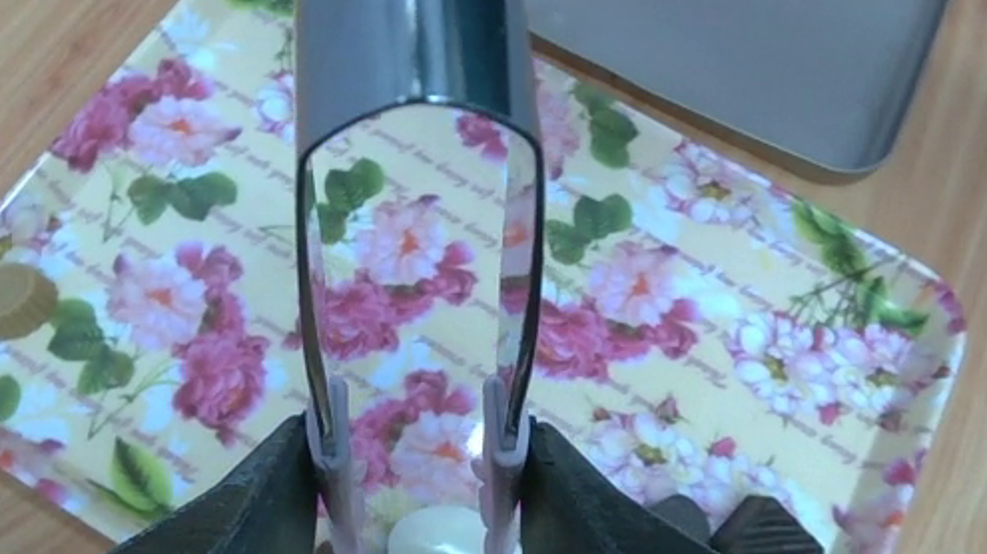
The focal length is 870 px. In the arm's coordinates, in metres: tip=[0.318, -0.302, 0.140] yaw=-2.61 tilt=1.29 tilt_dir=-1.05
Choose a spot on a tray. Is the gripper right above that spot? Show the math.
Tray: at (686, 311)
Where the gripper would land: (406, 550)
Offset right in the image: about 0.094 m
Offset up in the image: about 0.081 m
Image right, in the arm's axes = (cos(yaw), sin(yaw)) = (cos(-2.61), sin(-2.61)) = (-0.862, -0.507)
Image up, in the arm's axes = (-sin(yaw), cos(yaw)) = (0.507, -0.862)
Move = offset right * image right + offset up * image up = 0.094 * (-0.862, -0.507) + 0.081 * (0.507, -0.862) = (-0.040, -0.117) m
Target = tip + move = (0.318, -0.302) + (-0.040, -0.117) = (0.278, -0.419) m
Distance to move = sqrt((-0.040)^2 + (-0.117)^2) = 0.124 m
Lined up (within 0.02 m)? 0.124 >= 0.02, so no
